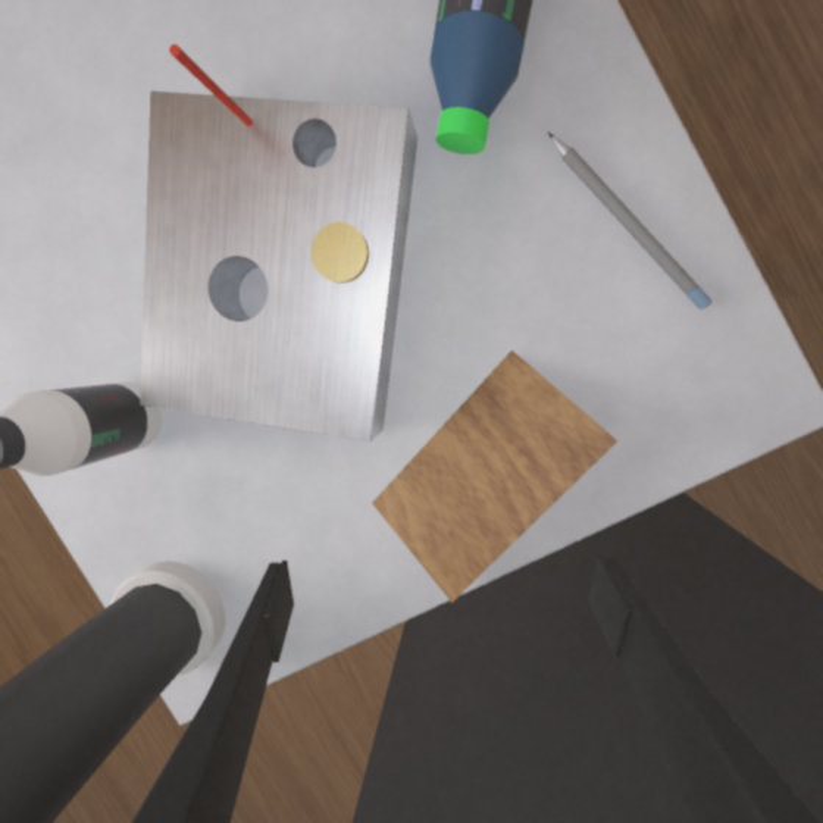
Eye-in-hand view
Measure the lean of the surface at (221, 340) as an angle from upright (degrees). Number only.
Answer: 90
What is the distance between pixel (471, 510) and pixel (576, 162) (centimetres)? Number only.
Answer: 23.0
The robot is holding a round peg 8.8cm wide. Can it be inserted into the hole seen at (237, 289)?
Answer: No.
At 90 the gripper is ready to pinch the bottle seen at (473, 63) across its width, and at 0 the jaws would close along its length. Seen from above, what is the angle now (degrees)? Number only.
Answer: 79
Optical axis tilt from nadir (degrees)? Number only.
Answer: 12
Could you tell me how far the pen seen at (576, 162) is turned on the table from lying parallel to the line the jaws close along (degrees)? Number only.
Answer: 47
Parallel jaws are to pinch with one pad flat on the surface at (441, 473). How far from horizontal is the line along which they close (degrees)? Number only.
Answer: 67
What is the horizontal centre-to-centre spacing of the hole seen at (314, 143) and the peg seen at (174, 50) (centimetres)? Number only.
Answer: 4.3
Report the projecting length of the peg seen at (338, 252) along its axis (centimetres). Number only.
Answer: 0.8
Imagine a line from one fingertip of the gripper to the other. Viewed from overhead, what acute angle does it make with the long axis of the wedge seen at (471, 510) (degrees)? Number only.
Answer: 48
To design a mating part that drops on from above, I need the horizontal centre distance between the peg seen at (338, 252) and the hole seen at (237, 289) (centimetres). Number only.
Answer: 7.2
